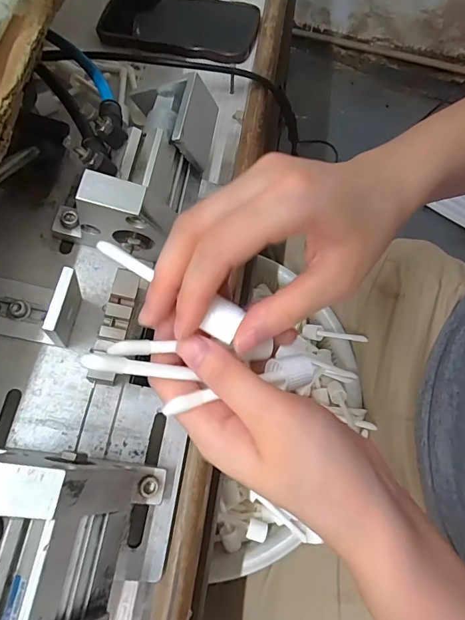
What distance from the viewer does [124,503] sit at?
220 mm

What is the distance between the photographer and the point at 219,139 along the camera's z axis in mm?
357

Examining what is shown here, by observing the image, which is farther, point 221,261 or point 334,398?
point 334,398

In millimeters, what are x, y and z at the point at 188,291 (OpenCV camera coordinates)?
(-18, -9, 167)

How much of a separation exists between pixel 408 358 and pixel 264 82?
0.322 meters

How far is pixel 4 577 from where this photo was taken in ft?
0.607

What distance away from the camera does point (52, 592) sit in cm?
18.8

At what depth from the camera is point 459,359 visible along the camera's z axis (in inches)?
13.77

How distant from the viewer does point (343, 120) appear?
1248 millimetres

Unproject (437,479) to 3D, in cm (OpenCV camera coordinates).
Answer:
(17.3, 14.1, 33.7)

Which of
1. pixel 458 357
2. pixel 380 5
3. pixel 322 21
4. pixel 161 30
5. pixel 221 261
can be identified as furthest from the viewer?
pixel 322 21

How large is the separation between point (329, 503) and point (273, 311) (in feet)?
0.262

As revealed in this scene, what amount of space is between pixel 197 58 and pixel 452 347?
387 mm

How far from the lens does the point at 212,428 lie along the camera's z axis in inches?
6.98

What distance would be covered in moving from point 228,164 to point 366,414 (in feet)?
0.988

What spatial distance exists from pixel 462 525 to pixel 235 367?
27.5cm

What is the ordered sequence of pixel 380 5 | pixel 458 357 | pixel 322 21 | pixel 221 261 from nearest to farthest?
pixel 221 261 → pixel 458 357 → pixel 380 5 → pixel 322 21

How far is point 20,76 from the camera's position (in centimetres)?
20.8

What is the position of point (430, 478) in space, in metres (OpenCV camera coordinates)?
(0.172, 0.145, 0.349)

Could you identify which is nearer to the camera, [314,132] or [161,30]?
[161,30]

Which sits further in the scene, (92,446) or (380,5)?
(380,5)

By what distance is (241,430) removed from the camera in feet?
0.564

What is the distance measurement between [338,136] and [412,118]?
244 millimetres
